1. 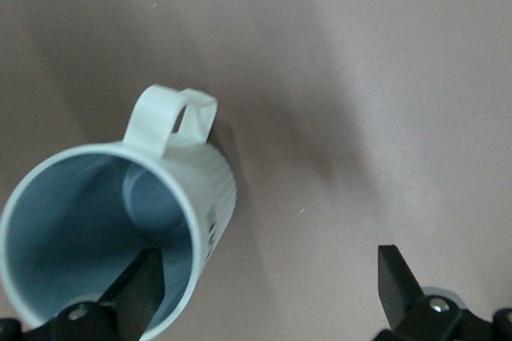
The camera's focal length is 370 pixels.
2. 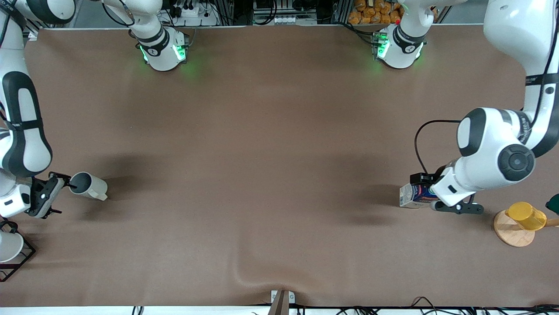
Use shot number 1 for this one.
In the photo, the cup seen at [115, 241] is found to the left of the gripper.
